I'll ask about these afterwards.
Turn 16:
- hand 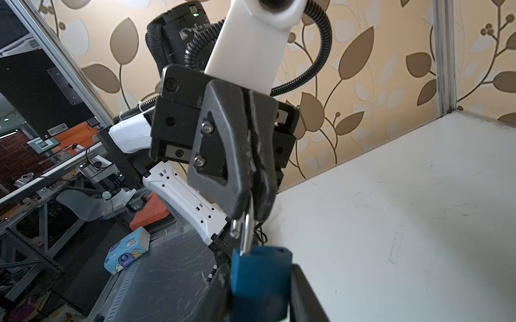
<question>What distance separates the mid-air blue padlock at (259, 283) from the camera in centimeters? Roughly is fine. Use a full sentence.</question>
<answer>The mid-air blue padlock at (259, 283) has a depth from the camera of 8 cm.</answer>
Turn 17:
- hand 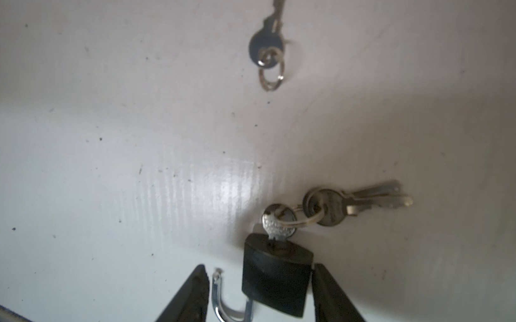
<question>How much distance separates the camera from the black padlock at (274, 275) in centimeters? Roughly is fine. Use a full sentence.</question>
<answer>The black padlock at (274, 275) has a depth from the camera of 10 cm.</answer>
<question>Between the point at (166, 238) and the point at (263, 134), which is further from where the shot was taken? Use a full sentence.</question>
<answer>Of the pair the point at (263, 134) and the point at (166, 238), the one farther out is the point at (166, 238).</answer>
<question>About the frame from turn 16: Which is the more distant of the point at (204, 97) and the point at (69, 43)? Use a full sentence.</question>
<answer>Of the point at (204, 97) and the point at (69, 43), the more distant from the viewpoint is the point at (69, 43).</answer>
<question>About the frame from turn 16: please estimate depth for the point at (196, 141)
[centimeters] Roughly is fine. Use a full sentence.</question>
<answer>The depth of the point at (196, 141) is 13 cm.</answer>
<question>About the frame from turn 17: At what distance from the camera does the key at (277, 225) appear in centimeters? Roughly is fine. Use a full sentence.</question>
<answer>From where the picture was taken, the key at (277, 225) is about 10 cm away.</answer>
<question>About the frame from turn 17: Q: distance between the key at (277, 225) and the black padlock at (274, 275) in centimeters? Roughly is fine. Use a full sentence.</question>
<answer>Measured in 3D, the distance from the key at (277, 225) to the black padlock at (274, 275) is 2 cm.</answer>
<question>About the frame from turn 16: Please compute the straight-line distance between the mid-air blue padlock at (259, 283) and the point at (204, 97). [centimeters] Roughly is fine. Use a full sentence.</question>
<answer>A string stretched from the mid-air blue padlock at (259, 283) to the point at (204, 97) would measure 10 cm.</answer>
